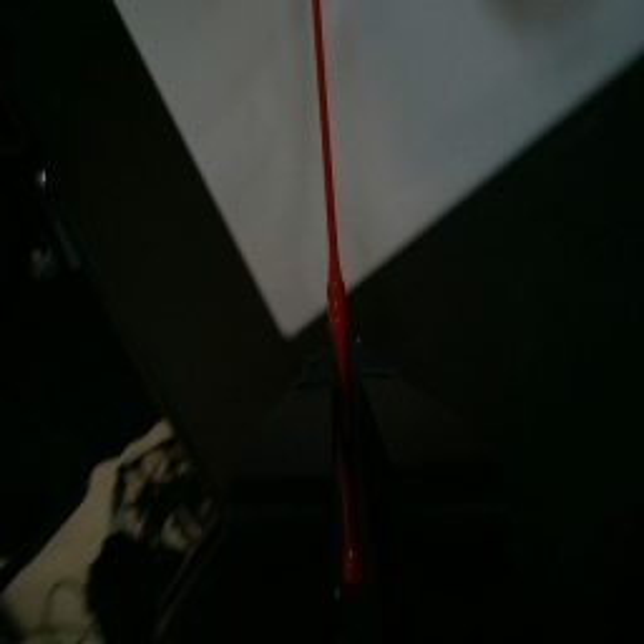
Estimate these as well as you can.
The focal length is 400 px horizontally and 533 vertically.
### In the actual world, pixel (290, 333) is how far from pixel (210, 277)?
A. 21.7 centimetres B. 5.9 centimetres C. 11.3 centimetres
B.

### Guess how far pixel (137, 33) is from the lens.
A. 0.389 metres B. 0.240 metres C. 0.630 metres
B.

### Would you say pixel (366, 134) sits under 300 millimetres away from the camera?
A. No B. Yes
B.

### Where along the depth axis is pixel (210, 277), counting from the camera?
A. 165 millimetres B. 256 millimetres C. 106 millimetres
B.

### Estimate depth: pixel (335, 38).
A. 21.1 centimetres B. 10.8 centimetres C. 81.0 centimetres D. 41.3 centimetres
A.

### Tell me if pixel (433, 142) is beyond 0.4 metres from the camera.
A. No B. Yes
A.

